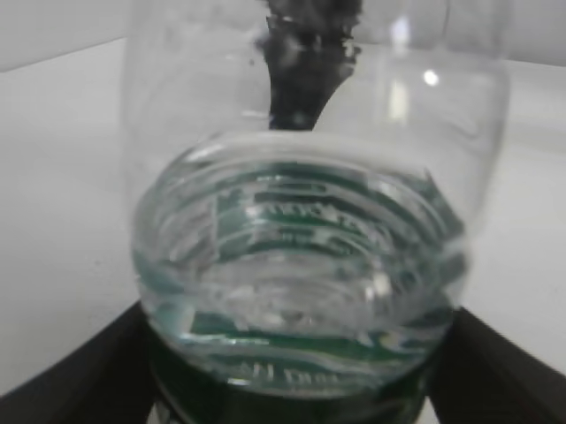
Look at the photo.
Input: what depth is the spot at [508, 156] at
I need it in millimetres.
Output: Close to 332 millimetres.
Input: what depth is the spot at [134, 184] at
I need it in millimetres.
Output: Close to 271 millimetres.
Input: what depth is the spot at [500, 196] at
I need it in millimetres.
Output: Close to 282 millimetres.
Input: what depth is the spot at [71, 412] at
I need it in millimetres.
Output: Close to 71 millimetres.
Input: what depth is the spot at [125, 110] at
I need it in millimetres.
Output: Close to 368 millimetres.
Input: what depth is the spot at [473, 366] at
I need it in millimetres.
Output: Close to 89 millimetres.
